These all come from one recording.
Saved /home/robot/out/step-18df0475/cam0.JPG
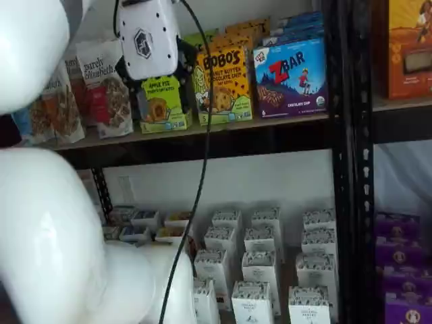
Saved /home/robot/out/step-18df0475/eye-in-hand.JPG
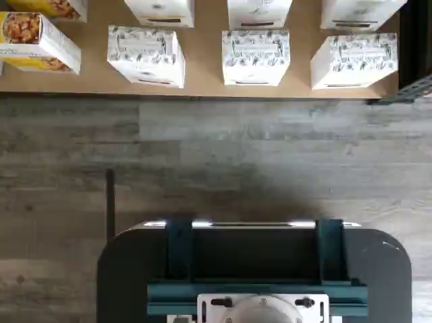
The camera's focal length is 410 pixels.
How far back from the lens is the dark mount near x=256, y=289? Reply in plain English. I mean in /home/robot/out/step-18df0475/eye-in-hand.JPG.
Approximately 564 mm.
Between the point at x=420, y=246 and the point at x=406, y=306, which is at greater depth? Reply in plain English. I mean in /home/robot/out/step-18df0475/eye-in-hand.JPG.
The point at x=420, y=246, it's more distant.
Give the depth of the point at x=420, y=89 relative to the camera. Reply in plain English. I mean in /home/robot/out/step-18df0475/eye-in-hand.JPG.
Maybe 802 mm.
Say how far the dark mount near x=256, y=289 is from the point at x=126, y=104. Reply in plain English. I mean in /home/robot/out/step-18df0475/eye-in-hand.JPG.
That's roughly 601 mm.
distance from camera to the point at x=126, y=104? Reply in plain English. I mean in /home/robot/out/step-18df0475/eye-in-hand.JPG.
Its depth is about 987 mm.
